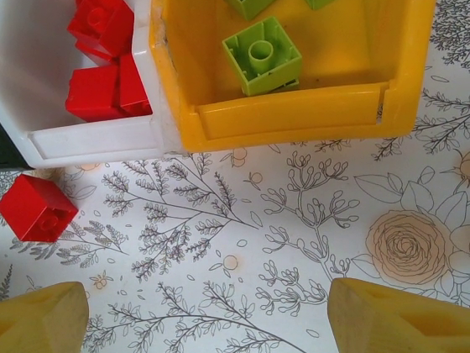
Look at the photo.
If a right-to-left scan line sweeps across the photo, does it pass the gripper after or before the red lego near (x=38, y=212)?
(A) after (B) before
B
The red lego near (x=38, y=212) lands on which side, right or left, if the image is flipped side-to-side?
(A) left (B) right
B
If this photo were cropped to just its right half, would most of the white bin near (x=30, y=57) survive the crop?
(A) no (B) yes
A
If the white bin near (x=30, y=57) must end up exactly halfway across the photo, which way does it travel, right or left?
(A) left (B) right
B
